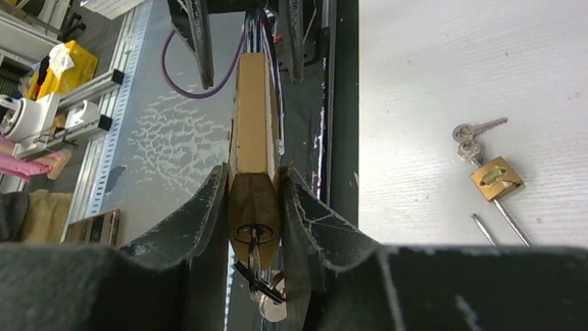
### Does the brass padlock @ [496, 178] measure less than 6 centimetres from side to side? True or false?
true

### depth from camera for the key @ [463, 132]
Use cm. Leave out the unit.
35.7

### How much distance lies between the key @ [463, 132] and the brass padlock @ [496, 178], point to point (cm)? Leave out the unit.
5.3

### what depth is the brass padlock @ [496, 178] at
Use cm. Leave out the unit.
31.9

